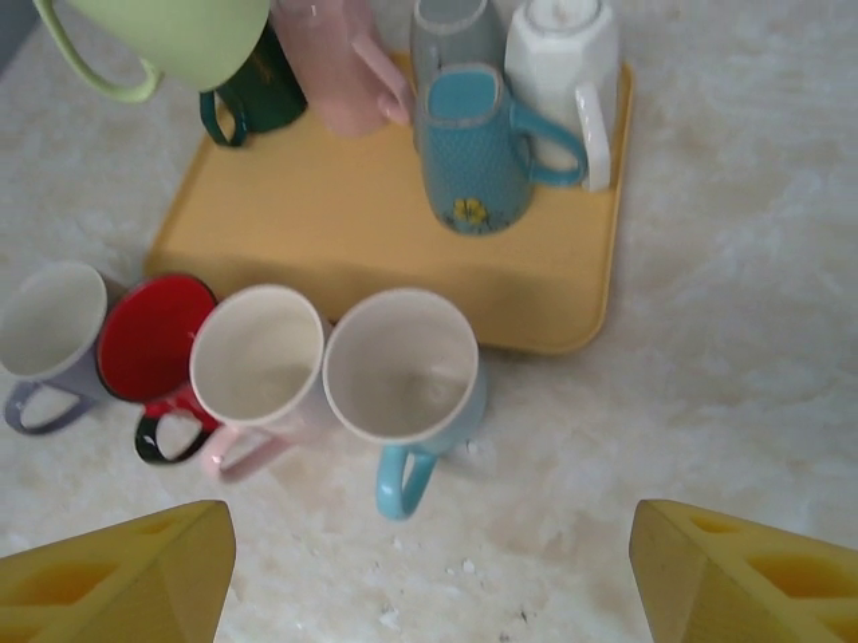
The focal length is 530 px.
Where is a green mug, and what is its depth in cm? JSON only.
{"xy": [263, 99], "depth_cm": 45.9}
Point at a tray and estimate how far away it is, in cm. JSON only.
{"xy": [311, 210], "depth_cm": 44.9}
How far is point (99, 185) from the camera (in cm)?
52.0
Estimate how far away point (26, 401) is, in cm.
35.2
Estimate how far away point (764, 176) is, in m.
0.380
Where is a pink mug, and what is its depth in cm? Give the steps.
Location: (353, 86)
Opposite edges: (299, 81), (380, 44)
Apparent size = √((380 - 299)² + (81 - 44)²) = 89 px
Actual size ≈ 7.2 cm
Depth = focal length · actual size / apparent size = 530 · 7.2 / 89 = 42.9 cm
